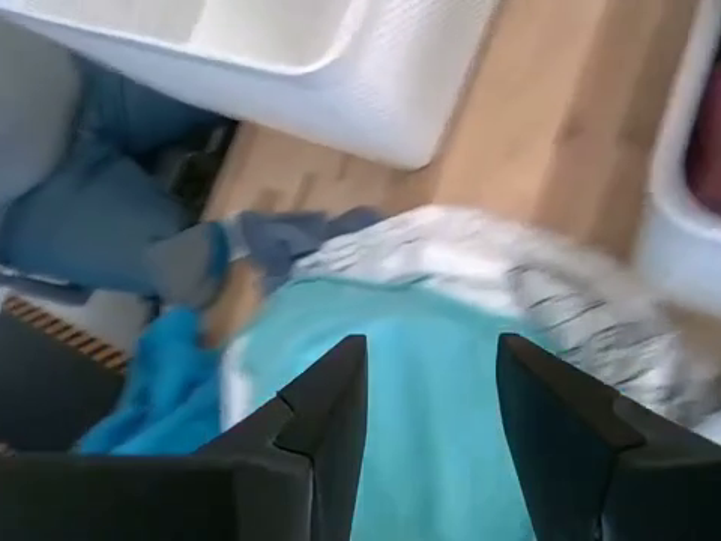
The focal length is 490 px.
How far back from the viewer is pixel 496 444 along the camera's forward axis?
273mm

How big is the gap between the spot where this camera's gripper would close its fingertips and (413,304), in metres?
0.237

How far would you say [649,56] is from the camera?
0.401 meters

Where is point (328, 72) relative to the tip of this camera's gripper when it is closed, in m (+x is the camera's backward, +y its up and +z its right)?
(-0.163, 0.129, -0.032)

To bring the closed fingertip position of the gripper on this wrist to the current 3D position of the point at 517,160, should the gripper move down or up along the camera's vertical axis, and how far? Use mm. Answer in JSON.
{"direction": "up", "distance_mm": 115}

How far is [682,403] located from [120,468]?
1.104 feet

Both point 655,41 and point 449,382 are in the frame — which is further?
point 655,41

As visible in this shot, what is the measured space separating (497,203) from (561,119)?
0.091 meters

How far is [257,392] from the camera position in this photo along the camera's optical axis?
336 mm

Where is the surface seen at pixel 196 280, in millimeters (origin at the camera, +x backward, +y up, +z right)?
(-471, -9, -156)

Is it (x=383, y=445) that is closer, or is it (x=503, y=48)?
(x=383, y=445)

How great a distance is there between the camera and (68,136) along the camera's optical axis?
84.3 cm

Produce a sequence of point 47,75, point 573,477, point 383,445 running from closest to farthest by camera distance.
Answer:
point 573,477 < point 383,445 < point 47,75

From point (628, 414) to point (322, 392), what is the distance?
45mm

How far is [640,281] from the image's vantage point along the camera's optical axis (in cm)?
32.8

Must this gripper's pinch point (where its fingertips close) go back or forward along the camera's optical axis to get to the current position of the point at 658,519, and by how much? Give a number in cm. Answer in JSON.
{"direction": "back", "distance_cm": 5.9}

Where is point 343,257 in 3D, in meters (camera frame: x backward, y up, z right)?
(-0.427, 0.011, -0.015)

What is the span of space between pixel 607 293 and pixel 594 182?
0.110 meters

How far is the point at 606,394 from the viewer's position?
73 millimetres

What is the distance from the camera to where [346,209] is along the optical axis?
1.531 ft

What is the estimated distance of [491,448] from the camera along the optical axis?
272 mm

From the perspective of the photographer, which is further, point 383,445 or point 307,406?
point 383,445

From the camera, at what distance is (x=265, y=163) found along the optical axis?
51.0 cm

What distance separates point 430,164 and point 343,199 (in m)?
0.089

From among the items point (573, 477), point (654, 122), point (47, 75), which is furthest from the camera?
point (47, 75)

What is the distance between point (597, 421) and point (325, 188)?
43.2 cm

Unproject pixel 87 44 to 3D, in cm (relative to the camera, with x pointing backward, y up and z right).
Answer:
(-38.0, 17.4, -20.9)
